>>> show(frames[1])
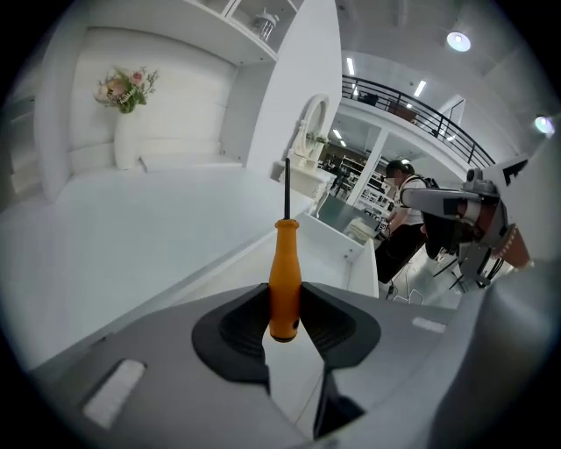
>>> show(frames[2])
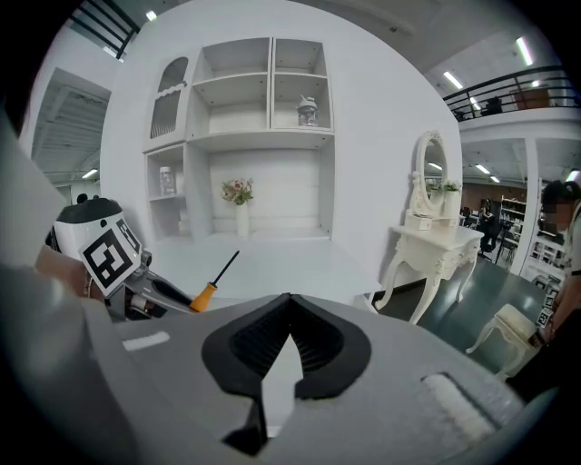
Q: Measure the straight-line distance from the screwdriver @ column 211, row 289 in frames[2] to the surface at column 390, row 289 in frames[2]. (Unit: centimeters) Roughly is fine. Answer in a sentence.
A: The direct distance between the screwdriver @ column 211, row 289 in frames[2] and the surface at column 390, row 289 in frames[2] works out to 138cm.
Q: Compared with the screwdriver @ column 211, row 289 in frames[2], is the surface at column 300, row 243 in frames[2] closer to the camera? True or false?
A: False.
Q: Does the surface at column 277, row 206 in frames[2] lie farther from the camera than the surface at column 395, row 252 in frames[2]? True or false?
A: False.
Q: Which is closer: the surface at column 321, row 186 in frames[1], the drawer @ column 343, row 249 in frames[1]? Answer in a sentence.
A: Of the surface at column 321, row 186 in frames[1] and the drawer @ column 343, row 249 in frames[1], the lower depth value goes to the drawer @ column 343, row 249 in frames[1].
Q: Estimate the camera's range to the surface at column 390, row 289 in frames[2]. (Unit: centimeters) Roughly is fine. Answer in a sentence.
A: The distance from the camera to the surface at column 390, row 289 in frames[2] is 101cm.
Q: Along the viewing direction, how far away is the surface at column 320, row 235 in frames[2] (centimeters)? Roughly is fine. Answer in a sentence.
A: The camera sees the surface at column 320, row 235 in frames[2] at a depth of 69cm.
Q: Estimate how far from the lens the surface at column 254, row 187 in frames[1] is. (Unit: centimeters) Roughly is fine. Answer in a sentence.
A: Relative to the camera, the surface at column 254, row 187 in frames[1] sits at a depth of 41cm.
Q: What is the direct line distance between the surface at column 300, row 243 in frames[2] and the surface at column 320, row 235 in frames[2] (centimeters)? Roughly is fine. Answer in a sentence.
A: The 3D distance between the surface at column 300, row 243 in frames[2] and the surface at column 320, row 235 in frames[2] comes to 13cm.
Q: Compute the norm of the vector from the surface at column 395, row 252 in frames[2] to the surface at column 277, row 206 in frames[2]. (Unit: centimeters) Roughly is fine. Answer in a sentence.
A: From the surface at column 395, row 252 in frames[2] to the surface at column 277, row 206 in frames[2] it is 106cm.
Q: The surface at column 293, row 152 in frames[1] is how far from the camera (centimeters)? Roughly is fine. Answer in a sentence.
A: Relative to the camera, the surface at column 293, row 152 in frames[1] sits at a depth of 115cm.
